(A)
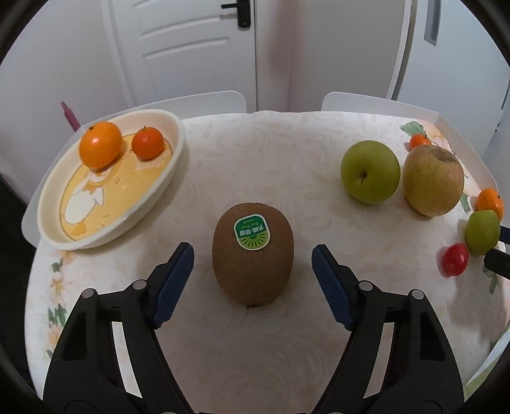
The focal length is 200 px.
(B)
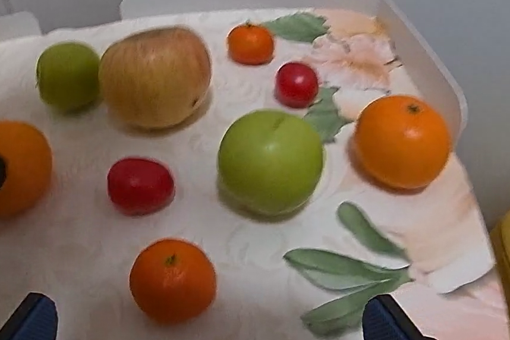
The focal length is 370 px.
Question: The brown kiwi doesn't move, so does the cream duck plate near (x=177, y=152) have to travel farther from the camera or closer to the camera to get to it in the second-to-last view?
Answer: closer

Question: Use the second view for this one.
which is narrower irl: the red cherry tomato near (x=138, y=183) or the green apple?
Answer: red cherry tomato

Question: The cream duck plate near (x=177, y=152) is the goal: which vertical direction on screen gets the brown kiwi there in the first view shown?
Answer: up

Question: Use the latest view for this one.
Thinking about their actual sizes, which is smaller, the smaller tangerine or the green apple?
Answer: smaller tangerine

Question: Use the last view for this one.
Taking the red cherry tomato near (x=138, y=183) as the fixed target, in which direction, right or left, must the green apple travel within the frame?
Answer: left

